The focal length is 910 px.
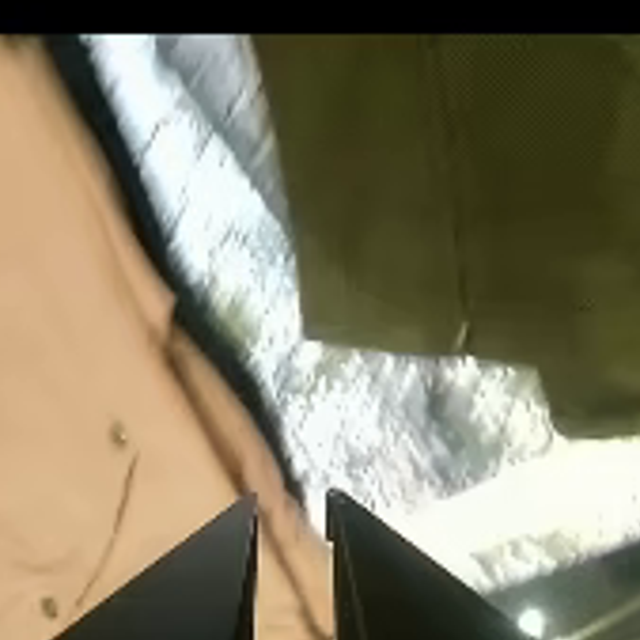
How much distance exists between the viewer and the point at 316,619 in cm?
30.3

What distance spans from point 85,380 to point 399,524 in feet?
0.388

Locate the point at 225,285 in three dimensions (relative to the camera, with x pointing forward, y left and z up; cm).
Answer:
(30.3, 3.2, 1.1)

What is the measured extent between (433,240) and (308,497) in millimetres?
107

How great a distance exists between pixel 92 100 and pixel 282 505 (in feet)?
0.489

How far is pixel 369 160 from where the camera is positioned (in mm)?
266

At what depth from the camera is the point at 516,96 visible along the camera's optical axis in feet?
0.802

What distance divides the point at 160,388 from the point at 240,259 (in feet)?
0.162

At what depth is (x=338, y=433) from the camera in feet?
1.005

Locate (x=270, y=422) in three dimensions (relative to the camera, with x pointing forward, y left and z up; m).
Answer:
(0.315, 0.017, -0.036)

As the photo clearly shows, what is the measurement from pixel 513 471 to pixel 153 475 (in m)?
0.118

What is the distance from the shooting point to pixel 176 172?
298 mm

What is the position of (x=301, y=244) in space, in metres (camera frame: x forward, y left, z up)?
(0.284, 0.006, 0.023)

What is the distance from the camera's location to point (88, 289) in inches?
11.76

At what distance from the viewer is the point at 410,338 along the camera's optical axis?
28.1 centimetres

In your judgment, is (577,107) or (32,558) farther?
(32,558)

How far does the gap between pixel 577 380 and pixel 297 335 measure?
0.291 ft

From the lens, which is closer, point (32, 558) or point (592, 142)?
point (592, 142)

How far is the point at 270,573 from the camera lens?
0.974 ft

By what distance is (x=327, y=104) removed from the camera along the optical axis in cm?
26.5
